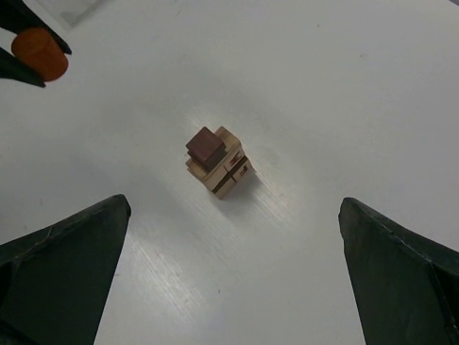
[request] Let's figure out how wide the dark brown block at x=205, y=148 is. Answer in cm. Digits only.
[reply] 3.7
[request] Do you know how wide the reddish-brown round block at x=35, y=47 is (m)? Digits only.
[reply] 0.026
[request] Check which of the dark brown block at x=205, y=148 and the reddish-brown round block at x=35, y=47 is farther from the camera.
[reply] dark brown block
